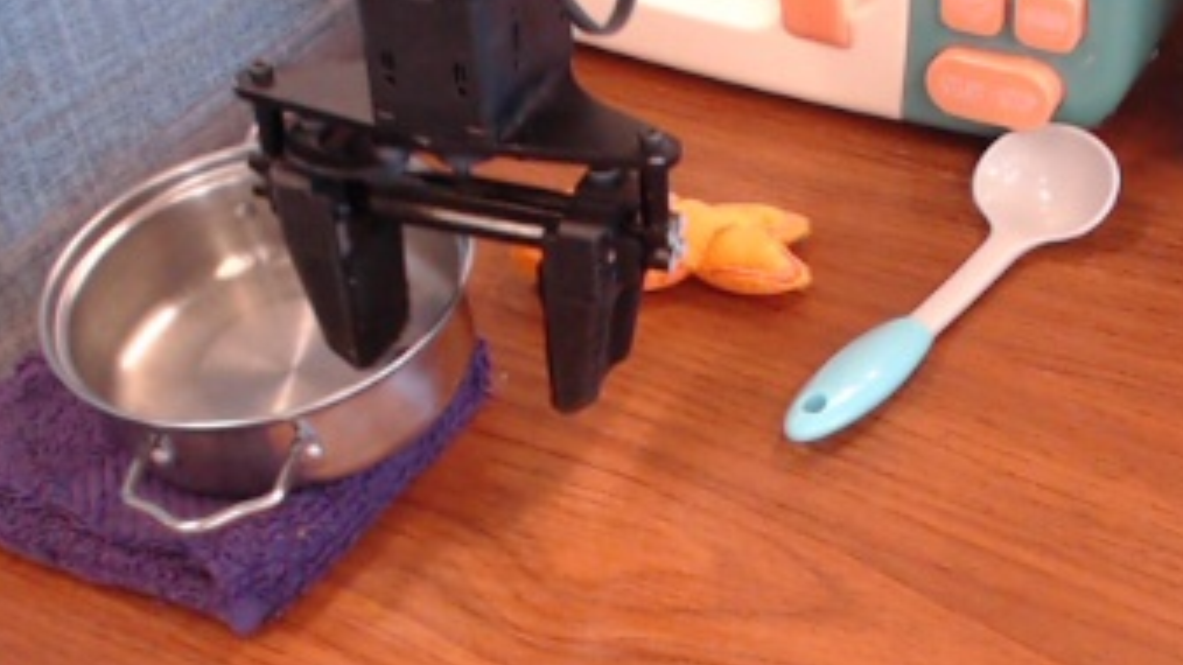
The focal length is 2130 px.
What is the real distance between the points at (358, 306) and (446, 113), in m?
0.062
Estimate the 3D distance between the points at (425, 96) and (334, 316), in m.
0.065
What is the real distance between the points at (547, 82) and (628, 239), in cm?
4.2
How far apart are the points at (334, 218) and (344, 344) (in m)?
0.033
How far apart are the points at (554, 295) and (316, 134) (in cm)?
6.6
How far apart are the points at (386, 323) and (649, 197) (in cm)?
8.6
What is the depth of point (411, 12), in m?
0.433
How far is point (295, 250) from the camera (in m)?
0.476
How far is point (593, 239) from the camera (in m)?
0.449
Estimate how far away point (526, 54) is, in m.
0.454
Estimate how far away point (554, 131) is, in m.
0.449
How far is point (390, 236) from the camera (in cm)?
49.6
